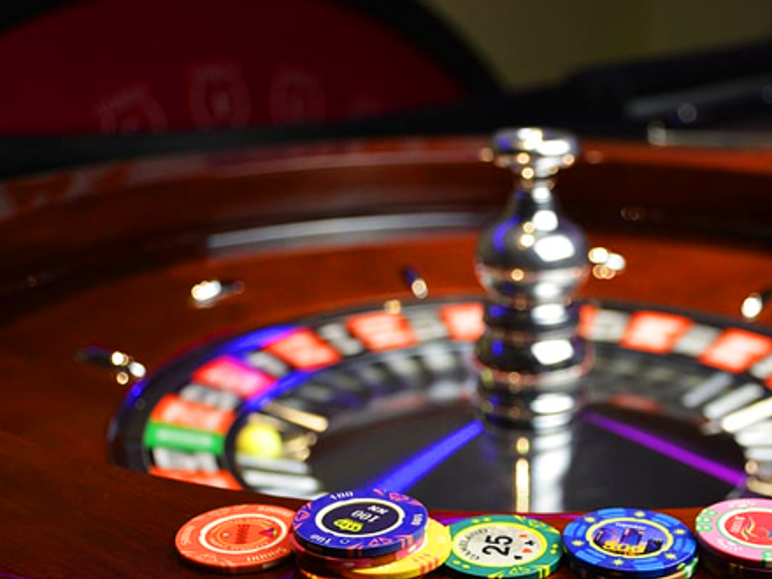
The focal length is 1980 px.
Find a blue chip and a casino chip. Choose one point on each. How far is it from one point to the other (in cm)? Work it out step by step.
Blue chip: at (629, 543), depth ≈ 59.8 cm
Casino chip: at (360, 523), depth ≈ 59.9 cm
Offset across the image ≈ 8.1 cm
Depth offset = 59.9 - 59.8 = 0.1 cm
Total distance = sqrt(offset across the image^2 + depth offset^2) = sqrt(8.1^2 + 0.1^2) = 8.1 cm
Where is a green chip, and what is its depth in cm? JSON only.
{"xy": [504, 550], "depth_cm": 59.7}
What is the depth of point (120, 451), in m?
0.824
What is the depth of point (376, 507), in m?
0.613
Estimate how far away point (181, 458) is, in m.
0.828
